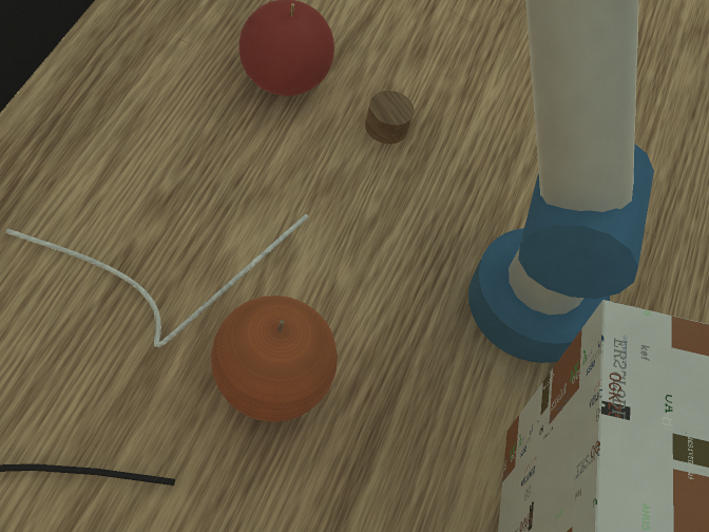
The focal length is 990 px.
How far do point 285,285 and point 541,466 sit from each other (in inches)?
8.41

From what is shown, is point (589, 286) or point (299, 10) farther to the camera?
point (299, 10)

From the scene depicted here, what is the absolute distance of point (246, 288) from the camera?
25.44 inches

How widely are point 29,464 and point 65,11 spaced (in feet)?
2.523

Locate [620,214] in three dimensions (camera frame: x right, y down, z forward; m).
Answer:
(0.146, -0.028, 0.547)

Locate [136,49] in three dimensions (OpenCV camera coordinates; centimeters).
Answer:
(-16.3, -16.2, 74.1)

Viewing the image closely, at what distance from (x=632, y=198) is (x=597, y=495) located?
194mm

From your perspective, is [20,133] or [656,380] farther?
[20,133]

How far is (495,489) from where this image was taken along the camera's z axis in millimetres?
600

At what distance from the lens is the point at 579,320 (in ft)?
2.074

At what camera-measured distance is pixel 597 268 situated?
0.562 metres

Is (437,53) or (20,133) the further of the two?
(437,53)

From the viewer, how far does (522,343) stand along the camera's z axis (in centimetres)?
63.1

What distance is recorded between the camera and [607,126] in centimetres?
49.5

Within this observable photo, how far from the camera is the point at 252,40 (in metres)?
0.696

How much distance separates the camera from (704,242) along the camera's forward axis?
2.391 feet

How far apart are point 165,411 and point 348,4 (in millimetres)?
380
